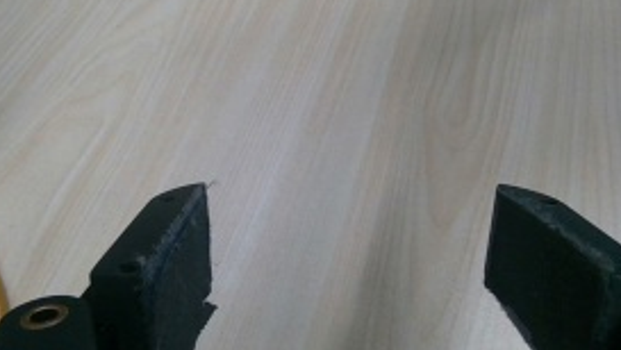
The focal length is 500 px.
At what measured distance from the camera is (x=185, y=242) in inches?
3.44

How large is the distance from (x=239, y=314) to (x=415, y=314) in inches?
2.47

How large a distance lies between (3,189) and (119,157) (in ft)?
0.172

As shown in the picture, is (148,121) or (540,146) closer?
(540,146)

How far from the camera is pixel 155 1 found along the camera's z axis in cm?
28.4

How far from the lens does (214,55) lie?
0.255 m

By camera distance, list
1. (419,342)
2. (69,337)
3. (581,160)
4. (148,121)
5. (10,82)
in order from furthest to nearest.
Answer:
(10,82), (148,121), (581,160), (419,342), (69,337)

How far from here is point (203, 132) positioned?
226 millimetres

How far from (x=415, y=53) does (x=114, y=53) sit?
15.6 centimetres

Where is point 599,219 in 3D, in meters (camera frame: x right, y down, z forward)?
(0.111, 0.017, 0.188)

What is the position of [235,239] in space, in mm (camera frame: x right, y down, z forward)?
(-30, 26, 195)

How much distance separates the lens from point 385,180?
0.672 feet

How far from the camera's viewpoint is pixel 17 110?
244 millimetres

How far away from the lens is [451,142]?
214mm

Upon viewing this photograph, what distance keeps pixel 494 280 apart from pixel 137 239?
0.239 feet

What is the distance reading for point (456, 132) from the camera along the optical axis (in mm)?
216

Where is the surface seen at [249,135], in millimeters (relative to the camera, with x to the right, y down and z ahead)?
(-28, -18, 224)

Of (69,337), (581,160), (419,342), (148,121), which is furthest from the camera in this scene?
(148,121)

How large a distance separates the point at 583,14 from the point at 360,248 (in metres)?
0.173

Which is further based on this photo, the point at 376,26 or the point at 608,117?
the point at 376,26

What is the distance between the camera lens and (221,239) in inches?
7.68

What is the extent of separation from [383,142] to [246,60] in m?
0.085

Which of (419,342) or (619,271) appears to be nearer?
(619,271)
